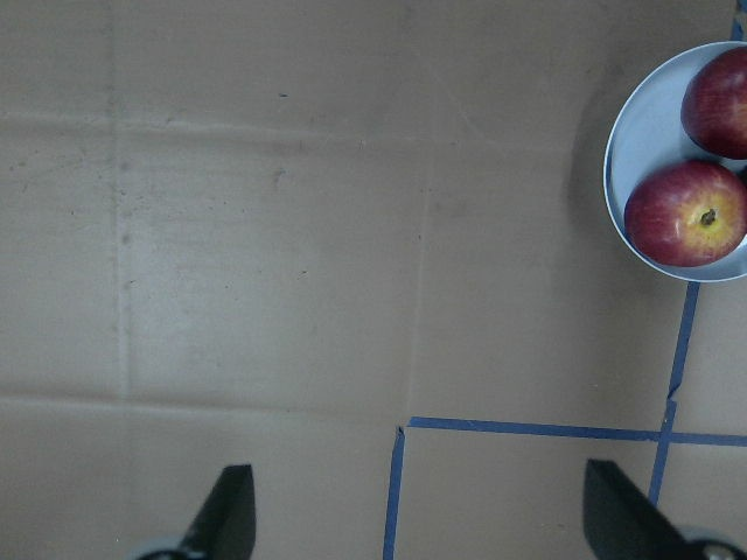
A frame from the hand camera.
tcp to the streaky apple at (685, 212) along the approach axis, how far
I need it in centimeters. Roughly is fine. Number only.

23

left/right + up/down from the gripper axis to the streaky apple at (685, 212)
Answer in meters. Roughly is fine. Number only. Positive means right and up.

+0.20, +0.08

